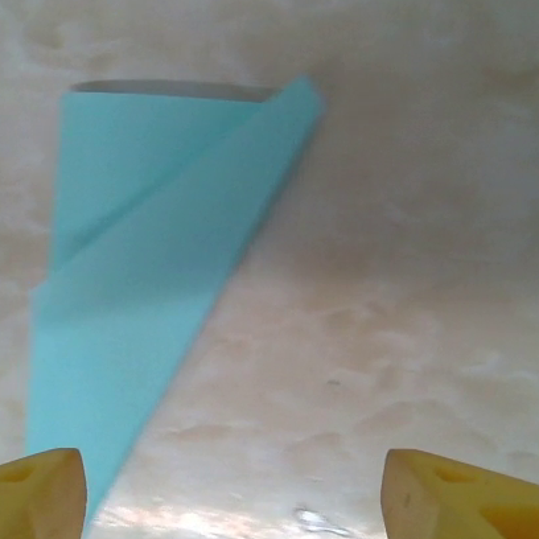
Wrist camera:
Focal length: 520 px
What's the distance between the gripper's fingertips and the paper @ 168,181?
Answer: It measures 4.2 inches.
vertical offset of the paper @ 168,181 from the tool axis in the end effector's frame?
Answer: Move the gripper 1.0 inches up.
